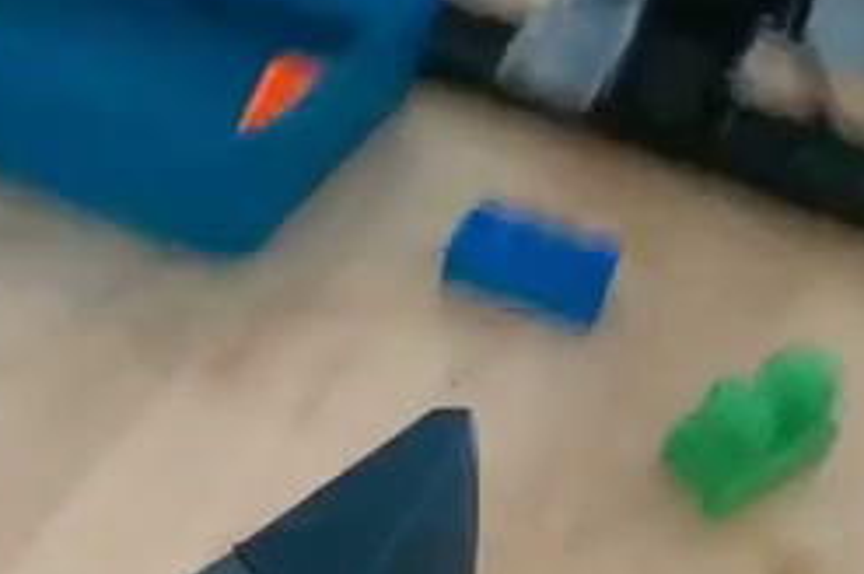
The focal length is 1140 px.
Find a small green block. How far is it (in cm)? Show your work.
Location: (753, 439)
Endpoints: (678, 475), (835, 385)
Span in the image = sqrt((835 - 678)**2 + (475 - 385)**2) = 181 px
Actual span ~ 6.3 cm
Distance = focal length * actual span / span in the image = 1140 * 6.3 / 181 = 39.7 cm
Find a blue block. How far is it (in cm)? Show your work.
Location: (529, 260)
Endpoints: (454, 236), (606, 287)
Span in the image = sqrt((606 - 454)**2 + (287 - 236)**2) = 160 px
Actual span ~ 6.2 cm
Distance = focal length * actual span / span in the image = 1140 * 6.2 / 160 = 44.2 cm
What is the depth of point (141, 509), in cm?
33.2
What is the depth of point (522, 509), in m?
0.366
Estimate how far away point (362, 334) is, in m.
0.411
